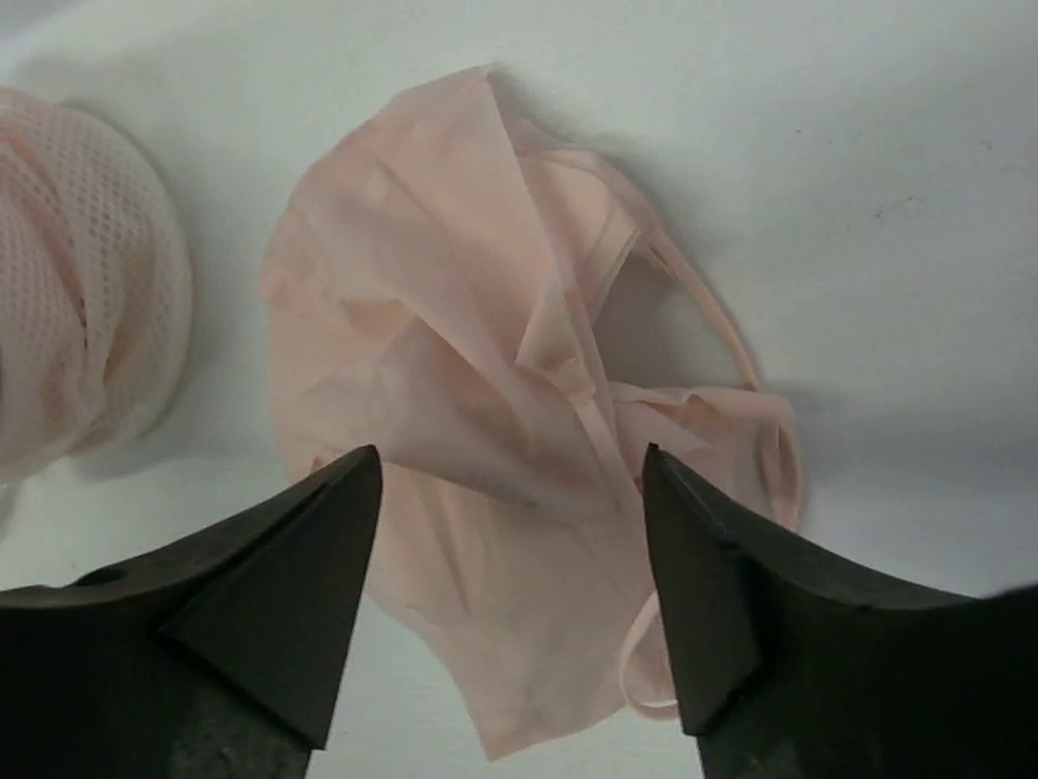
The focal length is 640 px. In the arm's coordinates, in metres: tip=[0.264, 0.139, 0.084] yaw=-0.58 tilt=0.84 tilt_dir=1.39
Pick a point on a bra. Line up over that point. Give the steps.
Bra: at (487, 374)
Where the gripper would land: (560, 439)
Error right in the picture: about -0.016 m
Error up in the picture: about 0.019 m
Picture right, in the arm's axes = (cos(yaw), sin(yaw)) = (cos(-0.58), sin(-0.58)) = (0.836, -0.548)
Picture up, in the arm's axes = (-sin(yaw), cos(yaw)) = (0.548, 0.836)
Move = error right * picture right + error up * picture up = -0.016 * (0.836, -0.548) + 0.019 * (0.548, 0.836) = (-0.003, 0.025) m
New position = tip + move = (0.264, 0.139) + (-0.003, 0.025) = (0.261, 0.164) m
Length of the move = sqrt((-0.003)^2 + 0.025^2) = 0.025 m
Lined up before the move (within 0.02 m)? 0.025 >= 0.02, so no
